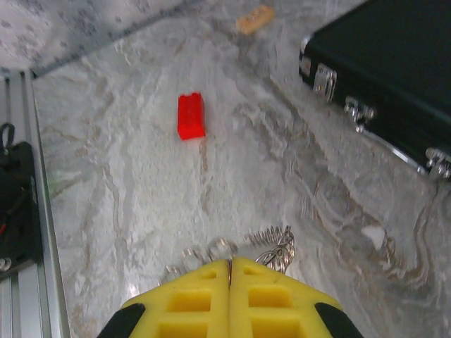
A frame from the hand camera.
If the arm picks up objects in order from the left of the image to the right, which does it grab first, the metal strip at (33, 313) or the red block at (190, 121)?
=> the metal strip
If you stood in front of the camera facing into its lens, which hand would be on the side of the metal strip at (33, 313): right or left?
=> right
